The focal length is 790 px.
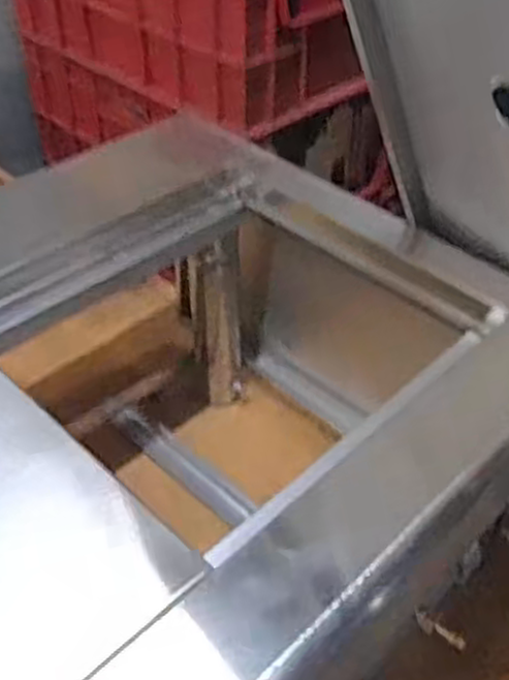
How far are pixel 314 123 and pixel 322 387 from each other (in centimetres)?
40.8

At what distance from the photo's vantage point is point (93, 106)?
1.231 metres

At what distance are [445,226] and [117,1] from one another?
0.657 m

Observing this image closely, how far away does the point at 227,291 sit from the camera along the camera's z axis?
2.648 ft

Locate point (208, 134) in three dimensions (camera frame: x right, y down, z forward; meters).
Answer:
(-0.044, -0.198, 0.750)

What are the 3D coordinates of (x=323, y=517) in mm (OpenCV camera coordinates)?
(60, 150, 681)

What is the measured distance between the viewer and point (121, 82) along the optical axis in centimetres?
114.5

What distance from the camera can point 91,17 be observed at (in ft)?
3.646

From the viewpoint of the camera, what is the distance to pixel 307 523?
0.680 meters

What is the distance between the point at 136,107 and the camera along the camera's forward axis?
1155 mm

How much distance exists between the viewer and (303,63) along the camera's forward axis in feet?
3.211

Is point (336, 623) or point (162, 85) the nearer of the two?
point (336, 623)

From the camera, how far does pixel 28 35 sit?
1.245 m

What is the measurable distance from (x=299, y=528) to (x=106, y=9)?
2.520 feet

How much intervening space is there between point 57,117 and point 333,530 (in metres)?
0.930

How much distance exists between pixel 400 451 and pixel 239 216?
0.261 meters

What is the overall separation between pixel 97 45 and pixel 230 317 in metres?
0.544

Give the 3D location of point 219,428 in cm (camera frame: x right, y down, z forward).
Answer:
(-3.8, 9.6, 87.9)

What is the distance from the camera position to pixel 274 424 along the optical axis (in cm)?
88.1
